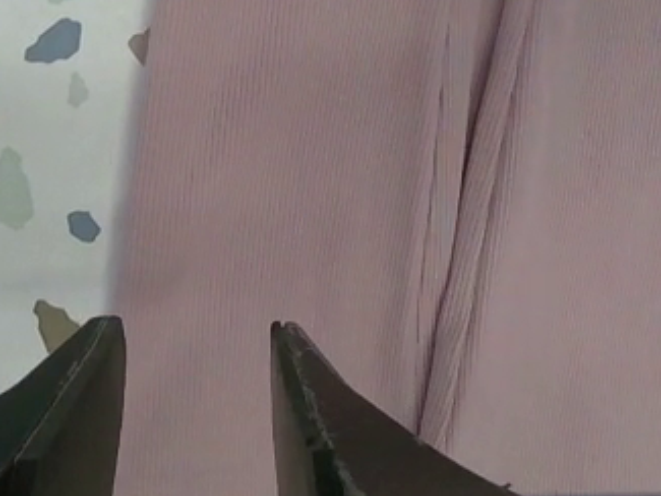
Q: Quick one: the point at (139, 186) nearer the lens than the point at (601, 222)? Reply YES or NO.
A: YES
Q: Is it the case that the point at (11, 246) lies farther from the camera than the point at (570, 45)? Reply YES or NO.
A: NO
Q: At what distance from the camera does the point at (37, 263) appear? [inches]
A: 8.2
